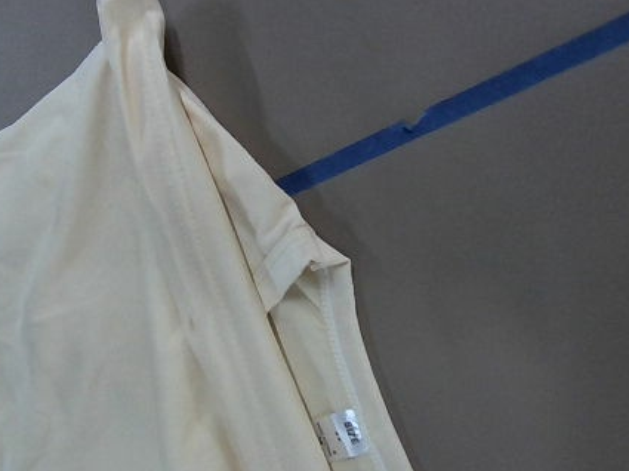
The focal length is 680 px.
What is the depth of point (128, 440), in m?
0.36
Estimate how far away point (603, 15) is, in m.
0.26
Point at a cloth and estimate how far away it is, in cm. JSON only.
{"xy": [144, 338], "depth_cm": 34.9}
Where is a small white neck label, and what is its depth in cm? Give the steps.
Pixel: (341, 436)
Edge pixels: (334, 414), (349, 457)
Size in pixels = √((349 - 334)² + (457 - 414)²) = 46 px
Physical size ≈ 2.0 cm
Depth = focal length · physical size / size in pixels = 680 · 2.0 / 46 = 29.6 cm
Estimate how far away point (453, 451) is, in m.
0.29
